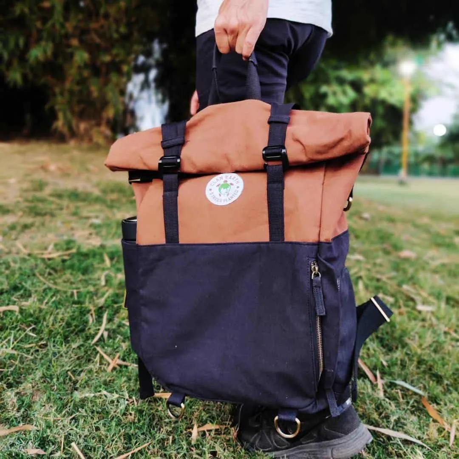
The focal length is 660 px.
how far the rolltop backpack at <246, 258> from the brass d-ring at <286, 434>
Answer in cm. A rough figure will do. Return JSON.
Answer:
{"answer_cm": 29}
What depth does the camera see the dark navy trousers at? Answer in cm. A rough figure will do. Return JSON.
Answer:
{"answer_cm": 114}
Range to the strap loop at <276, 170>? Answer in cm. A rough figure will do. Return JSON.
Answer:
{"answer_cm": 100}
